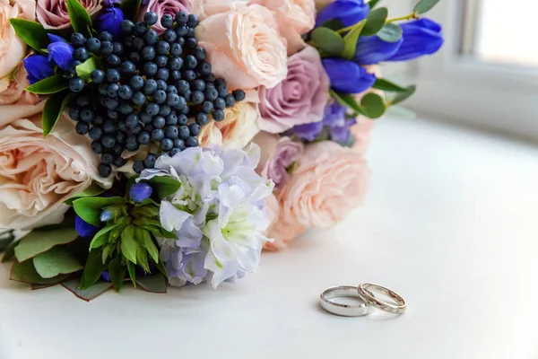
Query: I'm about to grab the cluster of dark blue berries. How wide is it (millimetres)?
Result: About 64 mm.
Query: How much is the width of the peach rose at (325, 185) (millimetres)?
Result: About 48 mm.
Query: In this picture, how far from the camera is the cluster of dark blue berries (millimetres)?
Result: About 369 mm.
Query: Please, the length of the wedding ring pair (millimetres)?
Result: About 36 mm.
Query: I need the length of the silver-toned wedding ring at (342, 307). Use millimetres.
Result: About 22 mm.
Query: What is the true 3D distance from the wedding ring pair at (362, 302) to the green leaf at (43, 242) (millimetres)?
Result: About 142 mm.
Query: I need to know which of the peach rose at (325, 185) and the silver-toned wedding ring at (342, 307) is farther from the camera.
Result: The peach rose.
